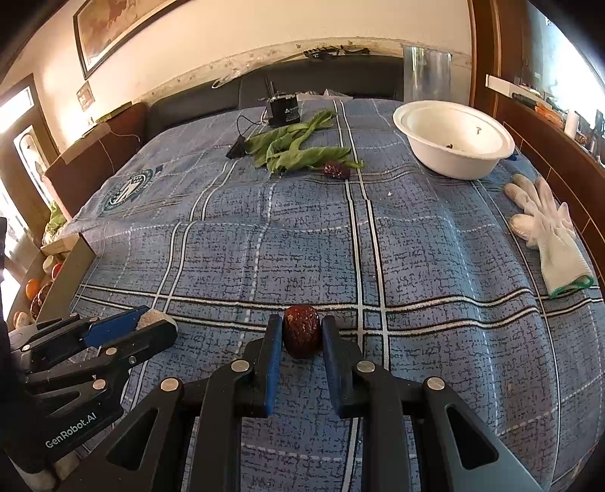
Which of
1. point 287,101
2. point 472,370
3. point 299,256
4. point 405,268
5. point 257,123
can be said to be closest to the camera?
point 472,370

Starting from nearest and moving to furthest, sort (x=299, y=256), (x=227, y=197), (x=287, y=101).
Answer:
(x=299, y=256), (x=227, y=197), (x=287, y=101)

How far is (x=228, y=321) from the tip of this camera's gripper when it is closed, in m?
0.049

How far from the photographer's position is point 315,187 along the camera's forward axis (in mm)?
215

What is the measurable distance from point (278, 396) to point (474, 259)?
0.536ft

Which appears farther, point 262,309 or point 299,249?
point 299,249

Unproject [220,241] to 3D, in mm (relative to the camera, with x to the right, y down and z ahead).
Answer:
(-64, -16, 183)

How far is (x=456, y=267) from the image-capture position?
13.5 cm

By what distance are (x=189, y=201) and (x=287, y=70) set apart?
1.128m

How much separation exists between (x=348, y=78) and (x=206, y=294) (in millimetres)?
1207

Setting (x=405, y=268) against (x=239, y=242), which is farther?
(x=239, y=242)

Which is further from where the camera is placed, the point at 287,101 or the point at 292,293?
the point at 287,101

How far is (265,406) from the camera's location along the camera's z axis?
63 millimetres

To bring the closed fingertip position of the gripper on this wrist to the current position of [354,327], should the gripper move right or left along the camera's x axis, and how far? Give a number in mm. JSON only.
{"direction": "right", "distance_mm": 31}

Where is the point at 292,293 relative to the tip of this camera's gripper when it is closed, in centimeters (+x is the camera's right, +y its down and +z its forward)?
(-0.5, -1.6, 2.1)

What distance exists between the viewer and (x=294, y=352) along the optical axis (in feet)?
0.375

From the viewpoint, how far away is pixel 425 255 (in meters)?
0.144

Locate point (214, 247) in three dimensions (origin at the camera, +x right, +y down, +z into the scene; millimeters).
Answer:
(-69, -11, 181)

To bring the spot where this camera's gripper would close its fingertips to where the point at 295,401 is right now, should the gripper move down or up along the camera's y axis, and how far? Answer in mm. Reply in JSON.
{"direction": "down", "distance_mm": 38}

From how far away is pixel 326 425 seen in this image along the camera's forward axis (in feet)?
0.315

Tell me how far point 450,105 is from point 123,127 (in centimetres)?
188.0

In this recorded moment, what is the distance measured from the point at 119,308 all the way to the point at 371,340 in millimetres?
210

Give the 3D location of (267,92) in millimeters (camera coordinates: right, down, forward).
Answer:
(-163, -886, 979)

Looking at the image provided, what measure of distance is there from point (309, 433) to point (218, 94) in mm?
1474

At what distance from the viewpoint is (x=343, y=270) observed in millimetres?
153

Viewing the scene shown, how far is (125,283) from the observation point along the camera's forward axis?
0.597 feet

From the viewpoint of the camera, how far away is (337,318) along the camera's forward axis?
13.4 centimetres
